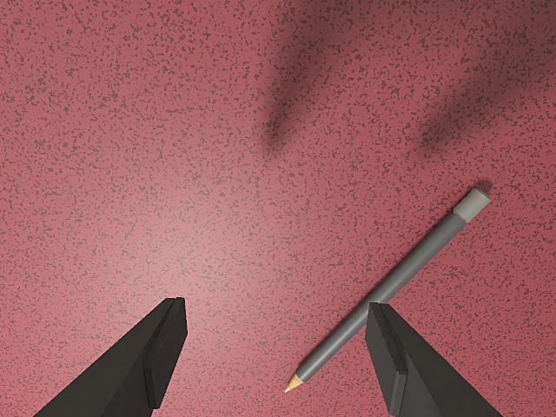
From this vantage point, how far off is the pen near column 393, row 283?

15.7 cm

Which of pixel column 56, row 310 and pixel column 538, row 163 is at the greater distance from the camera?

pixel column 56, row 310

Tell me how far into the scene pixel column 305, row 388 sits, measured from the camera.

18.9 cm

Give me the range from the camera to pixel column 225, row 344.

17.9 cm

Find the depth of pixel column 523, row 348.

17.8 cm

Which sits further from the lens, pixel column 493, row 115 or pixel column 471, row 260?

pixel column 471, row 260

